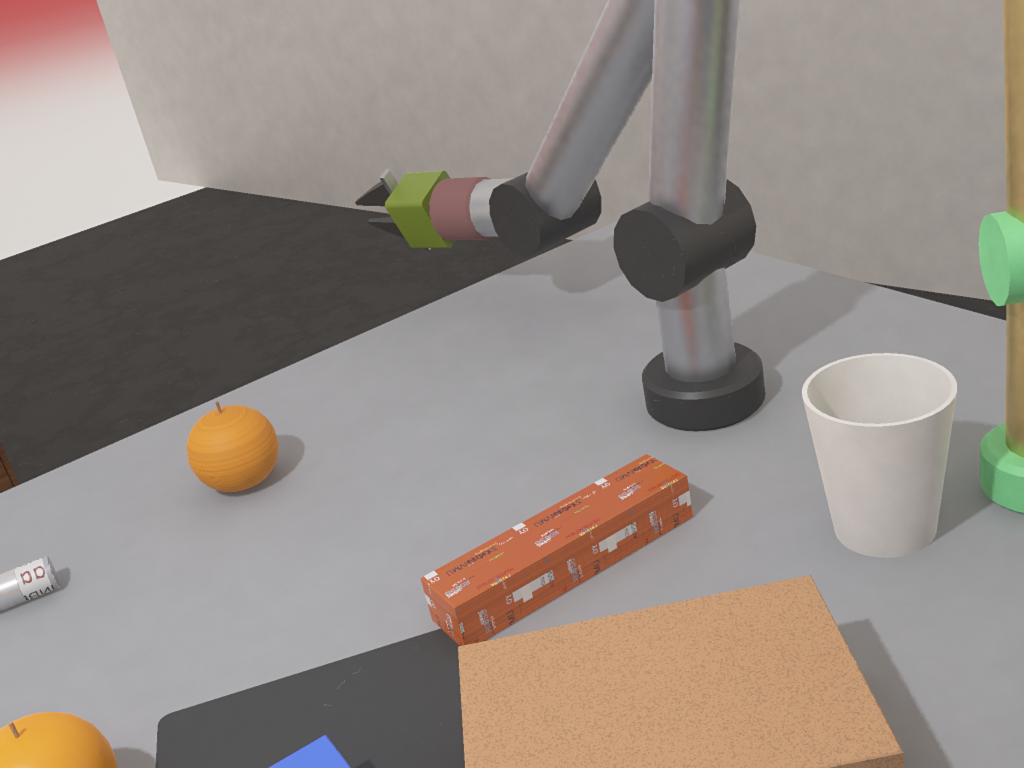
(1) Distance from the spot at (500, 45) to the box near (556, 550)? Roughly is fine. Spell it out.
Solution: two hundred ninety-three centimetres
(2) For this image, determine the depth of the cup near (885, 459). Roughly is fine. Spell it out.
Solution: sixty-eight centimetres
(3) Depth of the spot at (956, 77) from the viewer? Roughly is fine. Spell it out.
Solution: two hundred fifty-six centimetres
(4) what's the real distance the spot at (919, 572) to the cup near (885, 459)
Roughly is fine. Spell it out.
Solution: eight centimetres
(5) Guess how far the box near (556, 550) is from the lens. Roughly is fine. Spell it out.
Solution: seventy-four centimetres
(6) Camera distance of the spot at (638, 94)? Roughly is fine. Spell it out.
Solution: eighty-nine centimetres
